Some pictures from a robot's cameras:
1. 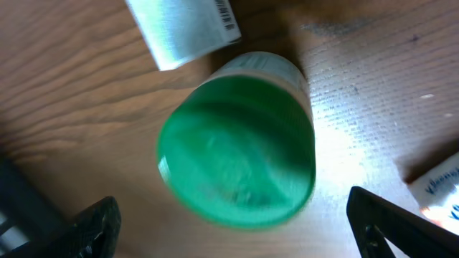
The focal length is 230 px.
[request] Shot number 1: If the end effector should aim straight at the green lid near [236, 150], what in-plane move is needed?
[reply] 4 millimeters to the right, 28 millimeters up
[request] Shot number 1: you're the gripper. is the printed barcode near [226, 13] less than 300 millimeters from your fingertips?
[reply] yes
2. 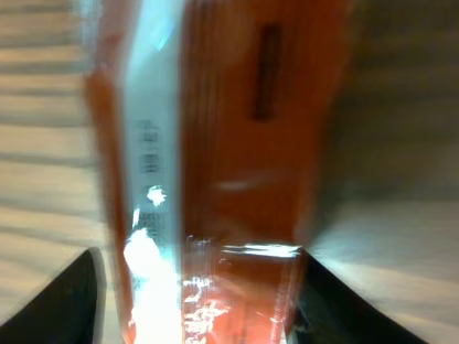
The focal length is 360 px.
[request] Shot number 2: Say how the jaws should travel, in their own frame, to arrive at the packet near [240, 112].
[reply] 11 millimeters to the right, 49 millimeters up, 9 millimeters back
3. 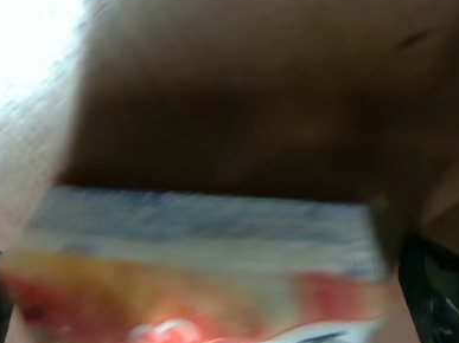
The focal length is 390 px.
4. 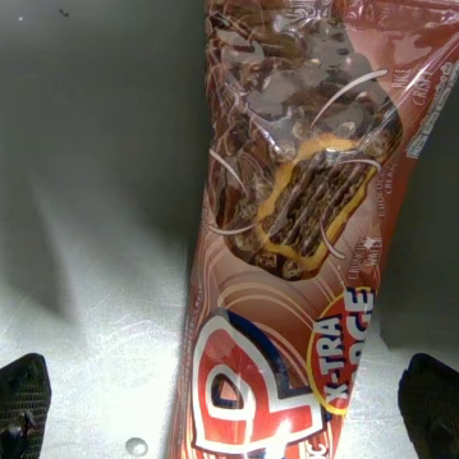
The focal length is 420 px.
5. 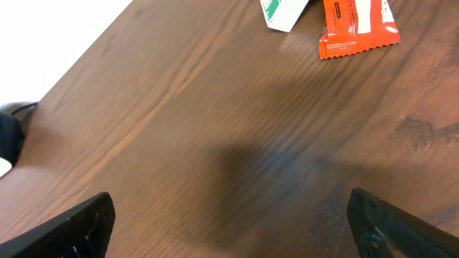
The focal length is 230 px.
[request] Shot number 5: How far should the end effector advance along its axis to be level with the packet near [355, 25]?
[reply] 109 millimeters
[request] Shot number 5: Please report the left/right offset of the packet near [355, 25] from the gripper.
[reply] 91 millimeters to the right
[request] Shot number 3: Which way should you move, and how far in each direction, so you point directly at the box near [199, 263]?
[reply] 1 millimeter to the right, 15 millimeters up
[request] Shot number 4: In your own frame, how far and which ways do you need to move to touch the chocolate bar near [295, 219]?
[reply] 15 millimeters to the right, 40 millimeters up, 0 millimeters forward
